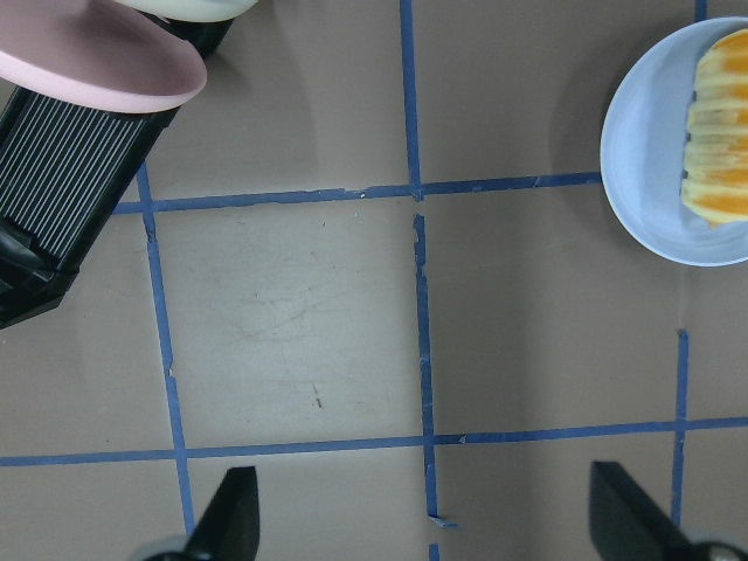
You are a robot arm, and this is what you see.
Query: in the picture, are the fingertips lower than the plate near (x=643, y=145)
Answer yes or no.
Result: yes
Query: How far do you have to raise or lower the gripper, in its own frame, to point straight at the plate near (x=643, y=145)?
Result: 14.0 centimetres up
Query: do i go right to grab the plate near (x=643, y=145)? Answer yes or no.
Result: yes
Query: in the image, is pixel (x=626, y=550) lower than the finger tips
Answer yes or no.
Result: yes
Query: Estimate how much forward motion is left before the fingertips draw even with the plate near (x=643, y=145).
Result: 32.8 centimetres
